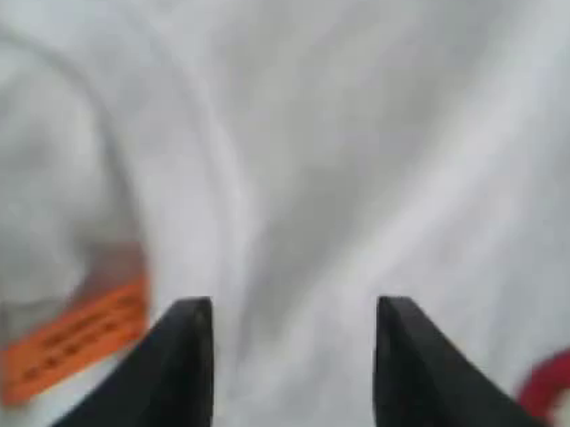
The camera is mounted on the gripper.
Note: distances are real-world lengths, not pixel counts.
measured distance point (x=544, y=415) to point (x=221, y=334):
3.5 inches
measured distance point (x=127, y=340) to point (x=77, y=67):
2.6 inches
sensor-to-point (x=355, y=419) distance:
7.0 inches
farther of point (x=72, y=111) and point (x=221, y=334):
point (x=221, y=334)
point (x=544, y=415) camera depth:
7.2 inches
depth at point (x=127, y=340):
6.4 inches
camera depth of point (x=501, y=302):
6.7 inches
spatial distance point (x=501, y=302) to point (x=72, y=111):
4.4 inches
